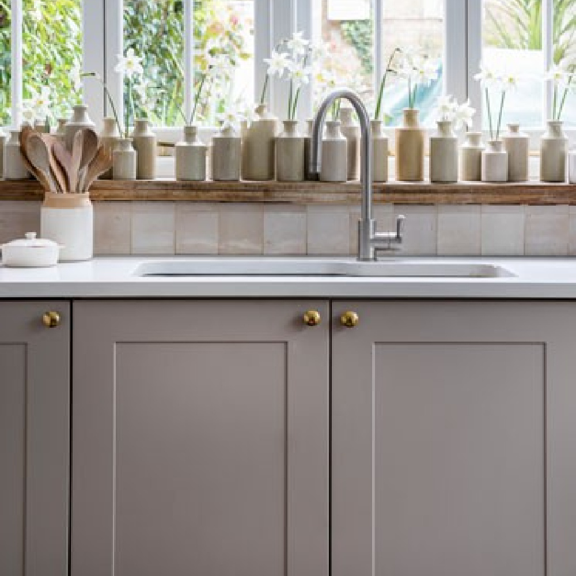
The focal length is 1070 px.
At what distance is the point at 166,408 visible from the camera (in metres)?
2.32

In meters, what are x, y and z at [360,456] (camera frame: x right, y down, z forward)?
(0.16, 0.37, 2.33)

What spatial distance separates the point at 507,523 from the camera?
2.34 metres

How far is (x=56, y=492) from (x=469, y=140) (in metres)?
1.55

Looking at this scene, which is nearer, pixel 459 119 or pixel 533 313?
pixel 533 313

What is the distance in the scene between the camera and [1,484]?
2312 millimetres

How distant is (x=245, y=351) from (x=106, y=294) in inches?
12.7

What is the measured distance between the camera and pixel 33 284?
2287 millimetres

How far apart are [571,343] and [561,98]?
3.78 ft

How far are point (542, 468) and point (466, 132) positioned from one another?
1192 millimetres

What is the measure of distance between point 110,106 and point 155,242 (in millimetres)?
438

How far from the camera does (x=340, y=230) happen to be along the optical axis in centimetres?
304

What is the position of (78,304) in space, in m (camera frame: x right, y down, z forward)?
(-0.45, 0.04, 2.31)

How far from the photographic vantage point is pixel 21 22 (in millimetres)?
3135

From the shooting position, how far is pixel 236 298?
7.59 feet

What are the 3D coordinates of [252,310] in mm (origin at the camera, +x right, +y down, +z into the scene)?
(-77, 48, 2318)

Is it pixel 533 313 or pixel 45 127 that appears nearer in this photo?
pixel 533 313

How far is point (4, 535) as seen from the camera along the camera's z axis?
2318 millimetres

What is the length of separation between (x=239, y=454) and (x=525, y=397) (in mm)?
633

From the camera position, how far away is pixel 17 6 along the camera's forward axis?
3.12 metres

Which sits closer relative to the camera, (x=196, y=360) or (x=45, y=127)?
(x=196, y=360)
